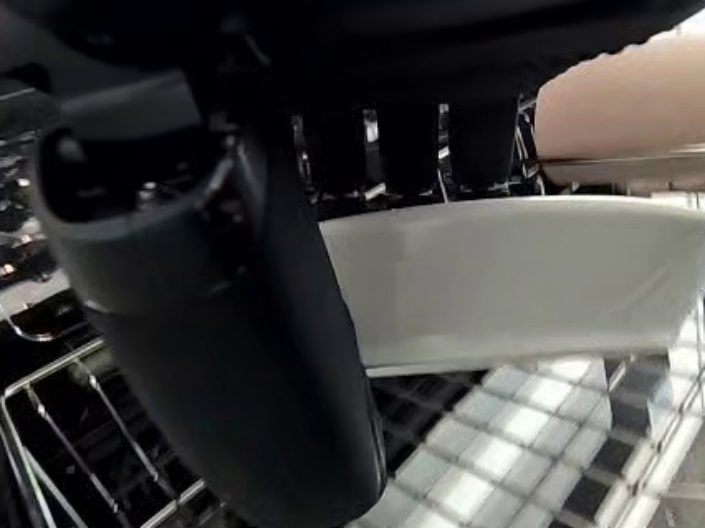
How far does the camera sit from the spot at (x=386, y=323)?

10.1 cm

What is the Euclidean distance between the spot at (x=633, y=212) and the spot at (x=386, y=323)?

5.6 cm

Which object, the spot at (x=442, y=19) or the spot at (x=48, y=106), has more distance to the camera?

The spot at (x=48, y=106)

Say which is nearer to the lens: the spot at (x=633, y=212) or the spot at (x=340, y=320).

The spot at (x=340, y=320)

